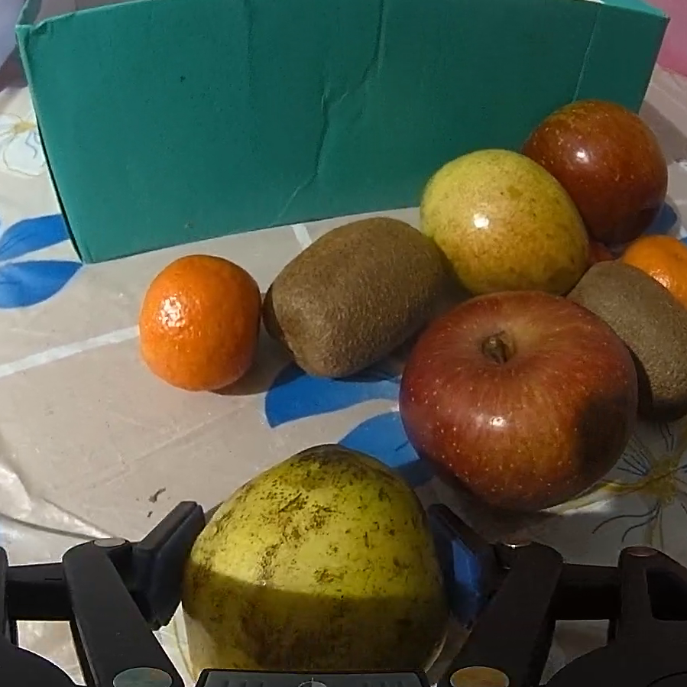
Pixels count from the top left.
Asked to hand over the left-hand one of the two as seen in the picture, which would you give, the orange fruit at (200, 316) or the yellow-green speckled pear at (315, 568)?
The orange fruit
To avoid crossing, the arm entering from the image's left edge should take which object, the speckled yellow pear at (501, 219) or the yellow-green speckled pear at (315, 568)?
The yellow-green speckled pear
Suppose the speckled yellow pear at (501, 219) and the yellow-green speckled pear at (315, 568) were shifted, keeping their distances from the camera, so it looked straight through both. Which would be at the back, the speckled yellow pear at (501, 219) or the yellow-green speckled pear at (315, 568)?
The speckled yellow pear
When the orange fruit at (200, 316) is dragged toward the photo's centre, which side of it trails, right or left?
Left
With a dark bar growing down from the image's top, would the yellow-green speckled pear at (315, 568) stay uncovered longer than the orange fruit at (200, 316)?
Yes
